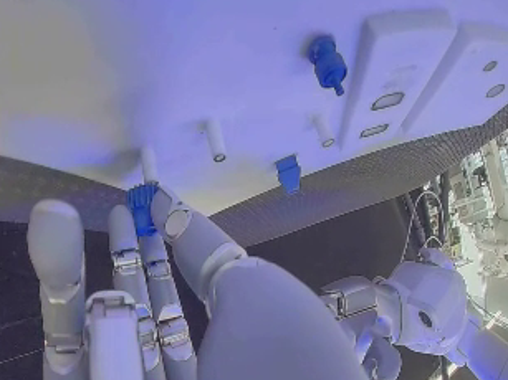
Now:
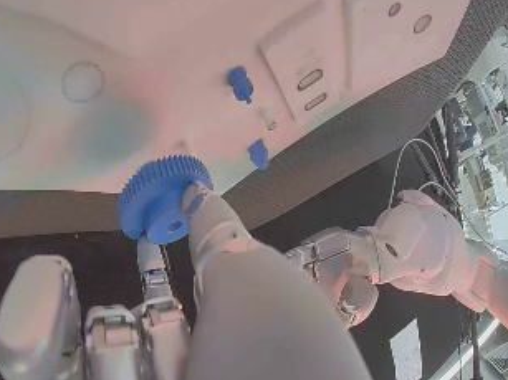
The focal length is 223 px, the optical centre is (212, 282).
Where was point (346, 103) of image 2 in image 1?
[391, 141]
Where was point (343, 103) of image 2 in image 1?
[391, 141]
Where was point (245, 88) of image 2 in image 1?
[337, 71]
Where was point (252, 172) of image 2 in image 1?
[269, 190]
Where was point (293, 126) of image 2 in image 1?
[339, 149]
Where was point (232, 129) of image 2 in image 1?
[276, 129]
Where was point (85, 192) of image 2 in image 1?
[47, 162]
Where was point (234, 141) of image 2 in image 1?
[269, 145]
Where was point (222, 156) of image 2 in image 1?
[247, 161]
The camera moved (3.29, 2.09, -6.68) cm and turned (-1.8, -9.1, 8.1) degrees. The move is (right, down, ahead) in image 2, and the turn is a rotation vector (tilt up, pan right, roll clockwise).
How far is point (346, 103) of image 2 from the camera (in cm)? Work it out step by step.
In image 1: (391, 141)
Lens distortion: too large to triangulate
Depth ≈ 20.2 cm
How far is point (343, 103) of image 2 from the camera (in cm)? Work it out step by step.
In image 1: (391, 141)
Lens distortion: too large to triangulate
Depth ≈ 20.1 cm
